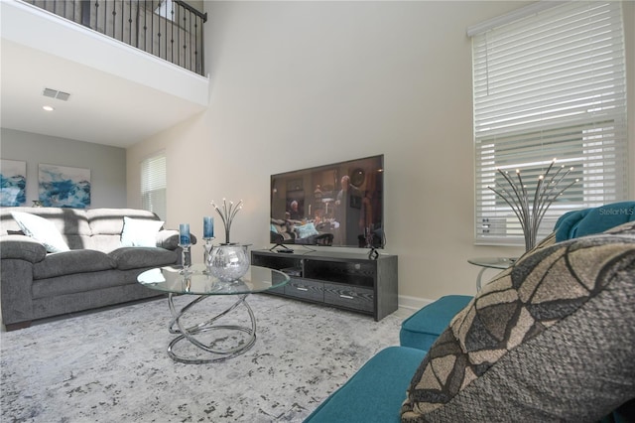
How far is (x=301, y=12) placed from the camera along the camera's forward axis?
3.48 m

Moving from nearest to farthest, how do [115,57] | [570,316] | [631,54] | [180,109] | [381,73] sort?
[570,316] < [631,54] < [381,73] < [115,57] < [180,109]

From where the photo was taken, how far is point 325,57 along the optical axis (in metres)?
3.24

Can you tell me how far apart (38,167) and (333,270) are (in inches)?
232

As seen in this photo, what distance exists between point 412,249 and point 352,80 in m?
1.78

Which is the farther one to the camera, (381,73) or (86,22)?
(86,22)

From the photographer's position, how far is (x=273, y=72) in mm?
3756

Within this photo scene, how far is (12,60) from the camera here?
123 inches

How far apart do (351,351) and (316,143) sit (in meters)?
2.20

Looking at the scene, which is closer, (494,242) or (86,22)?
(494,242)

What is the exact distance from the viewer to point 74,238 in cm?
318

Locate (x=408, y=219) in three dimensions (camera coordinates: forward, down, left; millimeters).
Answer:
(2656, 75, -811)

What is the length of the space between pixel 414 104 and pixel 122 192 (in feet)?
21.0

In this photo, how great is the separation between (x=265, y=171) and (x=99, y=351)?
2497 millimetres

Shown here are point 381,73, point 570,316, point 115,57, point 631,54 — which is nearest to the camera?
point 570,316

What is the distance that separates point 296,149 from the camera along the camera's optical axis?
347 cm

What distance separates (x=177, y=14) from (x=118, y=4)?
831mm

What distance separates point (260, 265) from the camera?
3266 mm

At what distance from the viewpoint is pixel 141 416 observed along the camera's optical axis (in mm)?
1213

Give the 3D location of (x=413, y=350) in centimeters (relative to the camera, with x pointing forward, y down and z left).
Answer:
(90, 42, -29)

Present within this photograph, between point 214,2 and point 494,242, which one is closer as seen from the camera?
point 494,242

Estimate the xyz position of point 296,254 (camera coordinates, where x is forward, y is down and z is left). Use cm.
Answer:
(283, 41, 20)

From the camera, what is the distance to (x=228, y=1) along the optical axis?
176 inches
